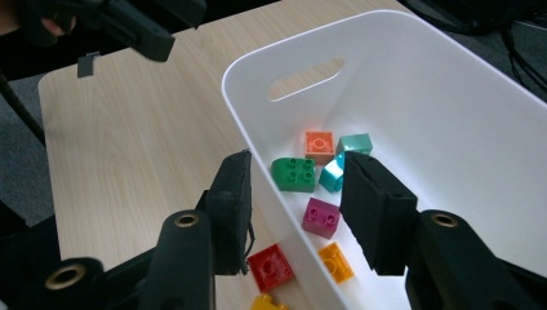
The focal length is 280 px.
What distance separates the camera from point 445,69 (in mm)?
227

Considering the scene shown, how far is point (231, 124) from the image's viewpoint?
1.181ft

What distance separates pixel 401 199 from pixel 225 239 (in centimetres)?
4.6

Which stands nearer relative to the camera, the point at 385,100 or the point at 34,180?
the point at 385,100

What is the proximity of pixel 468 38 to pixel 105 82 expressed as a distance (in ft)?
5.562

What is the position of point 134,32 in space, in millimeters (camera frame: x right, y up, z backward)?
(-87, 76, -175)

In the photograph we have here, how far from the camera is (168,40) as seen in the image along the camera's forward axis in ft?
0.583

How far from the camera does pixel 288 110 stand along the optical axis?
0.282 metres

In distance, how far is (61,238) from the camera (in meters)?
0.283

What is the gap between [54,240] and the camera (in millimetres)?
360

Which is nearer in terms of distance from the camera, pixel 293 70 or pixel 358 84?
pixel 293 70

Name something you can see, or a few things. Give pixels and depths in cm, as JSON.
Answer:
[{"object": "magenta brick", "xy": [323, 216], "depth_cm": 26.2}, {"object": "green brick", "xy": [294, 173], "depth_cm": 29.3}]

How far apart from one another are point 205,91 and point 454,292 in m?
0.381

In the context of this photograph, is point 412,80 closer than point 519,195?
No

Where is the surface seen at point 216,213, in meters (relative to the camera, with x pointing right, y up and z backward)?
(-0.014, -0.015, -0.070)

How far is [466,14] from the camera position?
1.457 metres

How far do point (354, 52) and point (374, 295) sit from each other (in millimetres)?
223

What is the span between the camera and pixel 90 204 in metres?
0.303
